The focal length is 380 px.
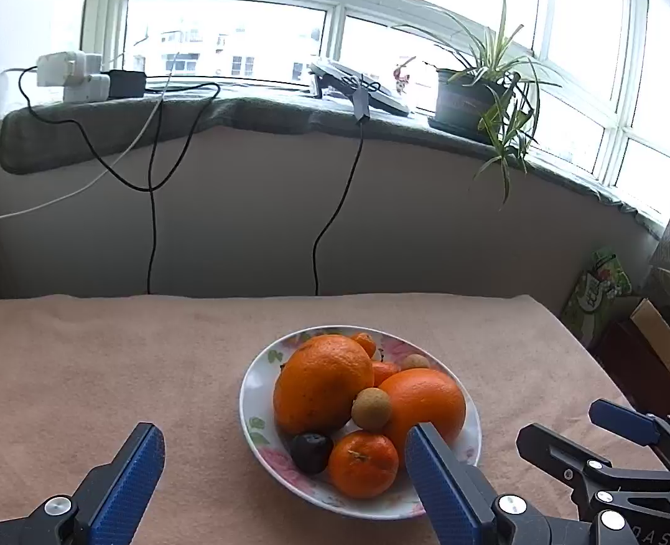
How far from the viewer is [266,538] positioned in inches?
7.16

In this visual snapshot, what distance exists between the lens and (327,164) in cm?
50.3

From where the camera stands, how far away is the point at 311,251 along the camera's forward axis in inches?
21.78

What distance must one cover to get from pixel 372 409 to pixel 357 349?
0.046 metres

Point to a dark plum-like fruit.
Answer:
(311, 452)

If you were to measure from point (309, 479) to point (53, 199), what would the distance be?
1.524 ft

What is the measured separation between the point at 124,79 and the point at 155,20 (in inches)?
30.96

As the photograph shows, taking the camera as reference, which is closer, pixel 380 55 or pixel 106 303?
pixel 106 303

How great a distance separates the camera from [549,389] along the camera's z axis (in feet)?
1.197

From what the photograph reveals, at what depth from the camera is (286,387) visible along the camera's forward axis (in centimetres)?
22.7

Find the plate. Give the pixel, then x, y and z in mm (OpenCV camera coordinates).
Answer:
[469, 447], at (101, 121, 243)

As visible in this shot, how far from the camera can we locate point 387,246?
1.945 feet

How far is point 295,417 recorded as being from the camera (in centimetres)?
22.3

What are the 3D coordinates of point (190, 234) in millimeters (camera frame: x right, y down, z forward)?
(-189, -54, 482)

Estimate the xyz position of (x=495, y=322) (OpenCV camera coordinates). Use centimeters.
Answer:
(20.9, 5.9, 46.2)

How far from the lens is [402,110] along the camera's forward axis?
2.547 feet

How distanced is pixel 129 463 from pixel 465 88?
66.7cm

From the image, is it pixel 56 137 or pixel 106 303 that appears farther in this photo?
pixel 56 137

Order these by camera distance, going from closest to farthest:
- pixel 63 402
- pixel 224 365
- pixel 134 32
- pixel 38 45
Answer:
pixel 63 402, pixel 224 365, pixel 38 45, pixel 134 32
